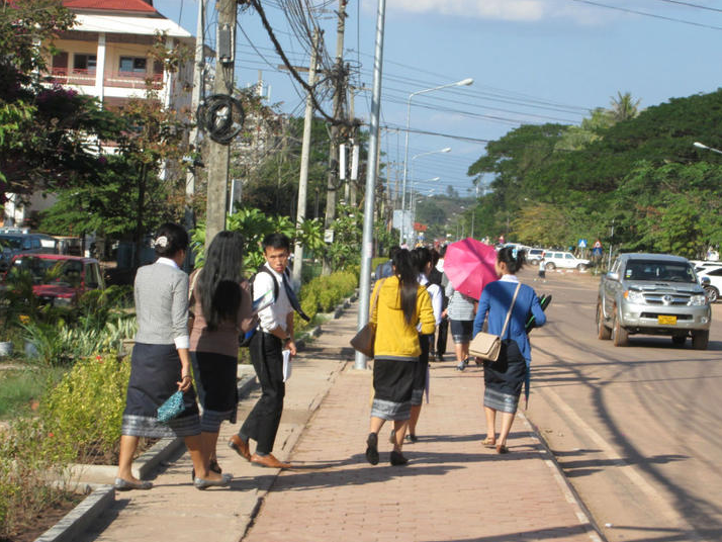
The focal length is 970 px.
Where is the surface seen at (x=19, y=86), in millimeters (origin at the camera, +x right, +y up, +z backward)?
(-6674, 3608, -19037)

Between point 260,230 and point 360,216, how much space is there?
26706mm

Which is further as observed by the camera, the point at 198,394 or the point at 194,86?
the point at 194,86

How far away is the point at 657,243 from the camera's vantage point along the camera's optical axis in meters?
61.6

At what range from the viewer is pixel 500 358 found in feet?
28.8

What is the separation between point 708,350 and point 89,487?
57.3 ft

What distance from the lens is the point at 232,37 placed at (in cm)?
1301

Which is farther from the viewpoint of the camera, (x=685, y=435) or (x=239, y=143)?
(x=239, y=143)

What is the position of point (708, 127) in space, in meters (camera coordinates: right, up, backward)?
(25.96, 10.69, -72.94)

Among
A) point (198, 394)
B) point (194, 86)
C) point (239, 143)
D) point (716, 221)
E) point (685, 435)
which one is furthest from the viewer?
point (716, 221)

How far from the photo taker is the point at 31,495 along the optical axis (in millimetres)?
5970

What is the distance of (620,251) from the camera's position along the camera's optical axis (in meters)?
70.9

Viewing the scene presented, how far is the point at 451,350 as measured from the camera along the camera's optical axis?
64.1 feet

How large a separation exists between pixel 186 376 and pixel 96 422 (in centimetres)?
145

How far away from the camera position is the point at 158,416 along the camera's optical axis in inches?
258

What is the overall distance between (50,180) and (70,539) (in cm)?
1779

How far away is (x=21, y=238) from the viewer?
28567 millimetres

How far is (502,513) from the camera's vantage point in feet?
22.2

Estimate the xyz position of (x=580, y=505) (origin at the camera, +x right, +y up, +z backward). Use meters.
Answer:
(1.59, -1.69, -6.99)

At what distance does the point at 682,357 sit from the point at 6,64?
14.2 metres

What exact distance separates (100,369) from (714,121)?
7182 cm

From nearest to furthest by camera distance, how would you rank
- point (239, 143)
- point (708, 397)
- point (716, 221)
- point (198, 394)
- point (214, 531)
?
point (214, 531) → point (198, 394) → point (708, 397) → point (239, 143) → point (716, 221)

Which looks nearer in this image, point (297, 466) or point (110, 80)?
point (297, 466)
